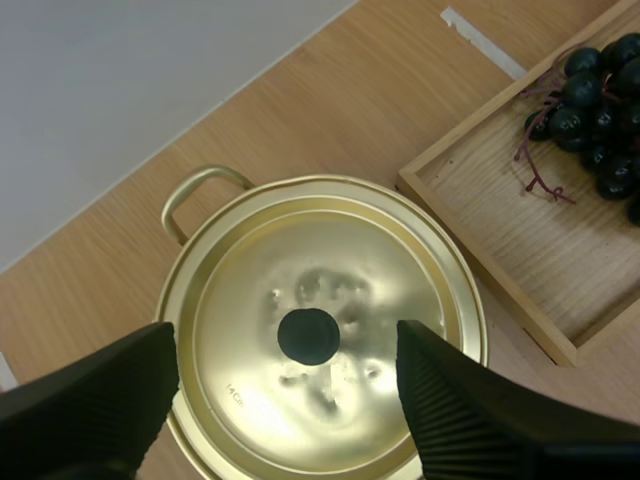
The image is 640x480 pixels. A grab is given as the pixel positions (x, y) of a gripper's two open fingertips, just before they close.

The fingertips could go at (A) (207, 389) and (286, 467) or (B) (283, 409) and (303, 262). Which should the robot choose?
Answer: B

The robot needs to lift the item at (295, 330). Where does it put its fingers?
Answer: [[304, 274], [317, 402]]

